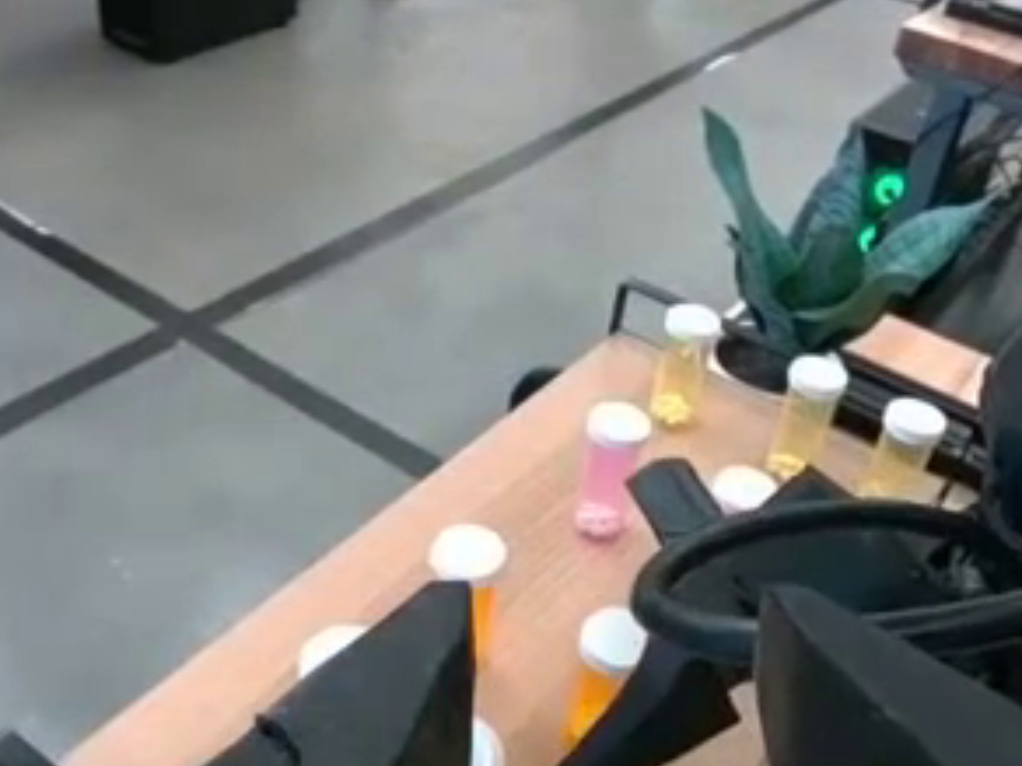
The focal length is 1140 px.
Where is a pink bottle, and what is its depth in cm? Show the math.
Position in the image: (614, 417)
Edges: (591, 538), (625, 402)
Span in the image = √((625 - 591)² + (538 - 402)²) = 140 px
Physical span ≈ 6.5 cm
Distance from the camera = focal length · physical span / span in the image = 1140 · 6.5 / 140 = 52.9 cm
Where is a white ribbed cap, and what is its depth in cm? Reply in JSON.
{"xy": [691, 323], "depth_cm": 55.9}
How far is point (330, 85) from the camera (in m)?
3.316
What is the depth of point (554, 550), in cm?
50.7
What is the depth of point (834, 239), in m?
0.695
